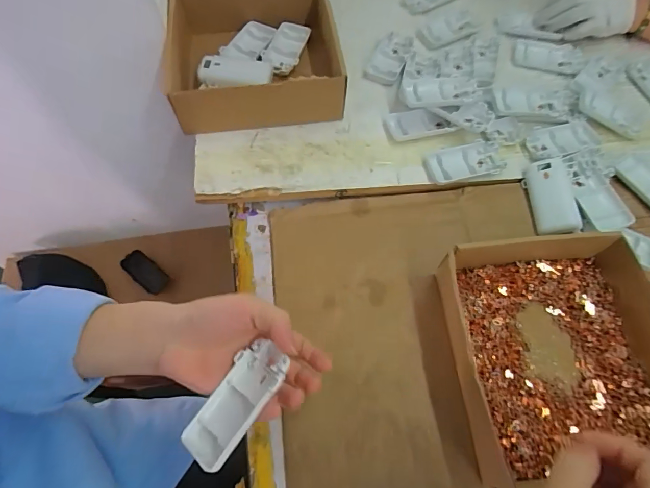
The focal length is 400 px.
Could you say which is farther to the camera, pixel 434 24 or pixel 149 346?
pixel 434 24

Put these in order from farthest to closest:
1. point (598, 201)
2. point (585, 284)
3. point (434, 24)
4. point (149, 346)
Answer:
point (434, 24) → point (598, 201) → point (585, 284) → point (149, 346)

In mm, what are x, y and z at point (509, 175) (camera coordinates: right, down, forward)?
(230, -85, 493)

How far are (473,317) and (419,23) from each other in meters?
0.445

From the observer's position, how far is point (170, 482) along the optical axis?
1.357 feet

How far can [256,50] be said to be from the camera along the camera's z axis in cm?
54.7

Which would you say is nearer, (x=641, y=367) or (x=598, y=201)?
(x=641, y=367)

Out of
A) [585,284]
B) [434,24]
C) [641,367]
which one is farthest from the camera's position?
[434,24]

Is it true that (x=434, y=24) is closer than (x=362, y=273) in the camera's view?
No

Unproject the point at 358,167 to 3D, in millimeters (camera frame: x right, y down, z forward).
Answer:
(41, -93, 482)

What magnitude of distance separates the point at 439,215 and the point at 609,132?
0.861 ft

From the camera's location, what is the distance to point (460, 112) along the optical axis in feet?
1.651

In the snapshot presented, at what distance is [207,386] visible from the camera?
0.311 meters

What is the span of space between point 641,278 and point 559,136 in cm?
21.5

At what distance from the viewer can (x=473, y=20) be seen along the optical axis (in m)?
0.603

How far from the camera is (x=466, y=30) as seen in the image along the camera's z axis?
1.940ft

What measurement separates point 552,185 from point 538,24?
291 millimetres

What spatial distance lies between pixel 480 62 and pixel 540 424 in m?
0.463

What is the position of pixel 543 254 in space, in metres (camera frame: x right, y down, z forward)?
(0.228, 0.011, 0.414)

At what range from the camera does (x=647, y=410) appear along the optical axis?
0.354 meters

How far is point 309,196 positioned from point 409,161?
132 mm

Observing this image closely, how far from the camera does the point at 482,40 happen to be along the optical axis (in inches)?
22.87

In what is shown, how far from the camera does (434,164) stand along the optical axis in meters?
0.490
